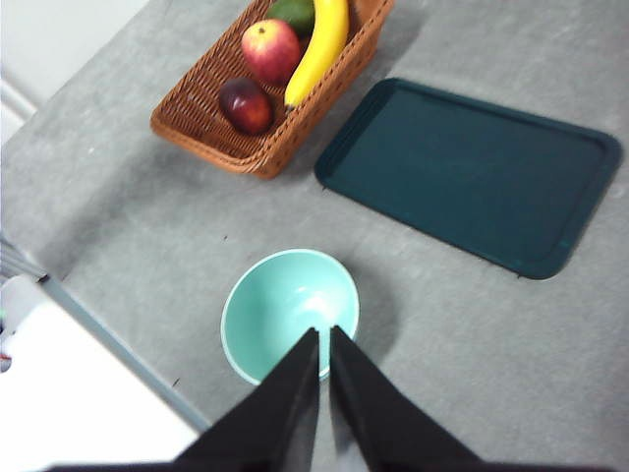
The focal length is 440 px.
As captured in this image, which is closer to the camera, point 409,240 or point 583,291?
point 583,291

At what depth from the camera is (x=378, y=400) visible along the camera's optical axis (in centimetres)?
8.3

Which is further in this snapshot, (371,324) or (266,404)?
(371,324)

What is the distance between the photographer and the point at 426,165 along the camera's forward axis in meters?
0.452

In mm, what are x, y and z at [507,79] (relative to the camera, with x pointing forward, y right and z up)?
(477, 198, 167)

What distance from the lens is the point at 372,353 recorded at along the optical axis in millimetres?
384

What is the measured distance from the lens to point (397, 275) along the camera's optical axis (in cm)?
41.0

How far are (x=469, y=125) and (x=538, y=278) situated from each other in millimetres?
177

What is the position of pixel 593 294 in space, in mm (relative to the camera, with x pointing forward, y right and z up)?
(353, 214, -48)

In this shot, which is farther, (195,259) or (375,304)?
(195,259)

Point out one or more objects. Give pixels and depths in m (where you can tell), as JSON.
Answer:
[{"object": "green fruit", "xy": [293, 13]}, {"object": "teal bowl", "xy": [289, 311], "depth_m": 0.421}, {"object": "yellow banana", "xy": [319, 43], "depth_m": 0.514}, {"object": "dark green tray", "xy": [473, 172], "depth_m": 0.432}, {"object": "red-orange fruit", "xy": [272, 49], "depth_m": 0.516}, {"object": "plum", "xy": [246, 105], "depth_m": 0.499}]

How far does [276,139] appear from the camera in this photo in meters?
0.456

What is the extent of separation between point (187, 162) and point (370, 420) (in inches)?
21.09

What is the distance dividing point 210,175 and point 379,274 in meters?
0.254

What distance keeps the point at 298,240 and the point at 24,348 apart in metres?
0.334

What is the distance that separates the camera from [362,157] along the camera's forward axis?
0.482 m

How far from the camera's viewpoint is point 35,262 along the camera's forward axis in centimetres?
55.8

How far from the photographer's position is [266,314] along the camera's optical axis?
1.359ft
